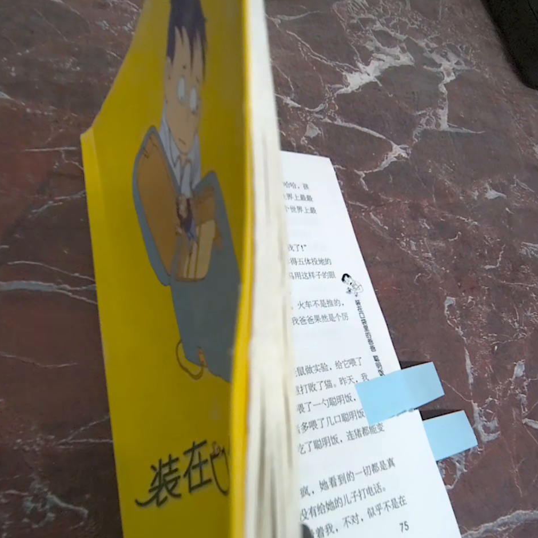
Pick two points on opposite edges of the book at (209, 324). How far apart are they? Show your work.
Real size ≈ 14.0 cm
Edge pixels: (101, 337), (377, 305)
Size in pixels = √((377 − 101)² + (337 − 305)²) = 278 px
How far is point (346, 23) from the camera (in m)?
0.325
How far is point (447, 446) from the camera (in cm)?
21.6
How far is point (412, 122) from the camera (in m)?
0.310
